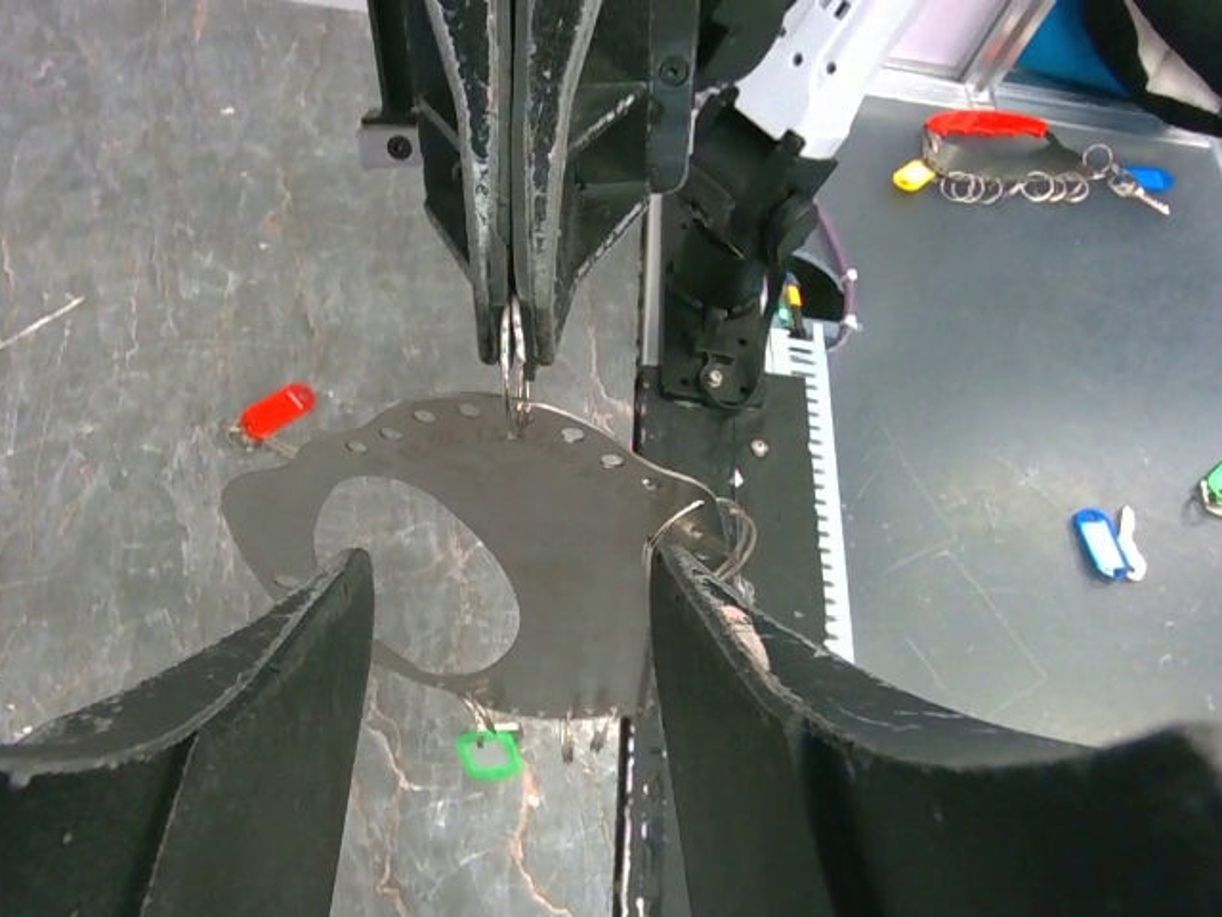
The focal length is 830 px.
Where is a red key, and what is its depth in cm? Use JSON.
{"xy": [283, 405], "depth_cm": 50.9}
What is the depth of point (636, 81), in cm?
17.3
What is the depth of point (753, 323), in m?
0.560
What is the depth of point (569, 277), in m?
0.147
